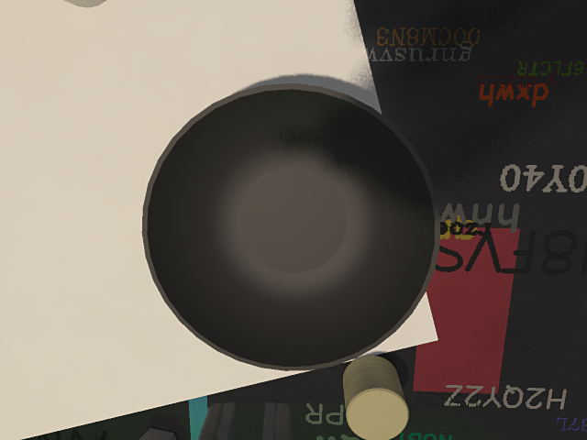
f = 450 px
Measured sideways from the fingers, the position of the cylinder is 6 cm right.
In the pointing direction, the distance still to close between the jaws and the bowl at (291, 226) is 20 cm.
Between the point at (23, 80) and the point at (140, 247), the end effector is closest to the point at (140, 247).
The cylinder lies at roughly 28 cm from the camera.
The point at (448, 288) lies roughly 24 cm from the fingertips.
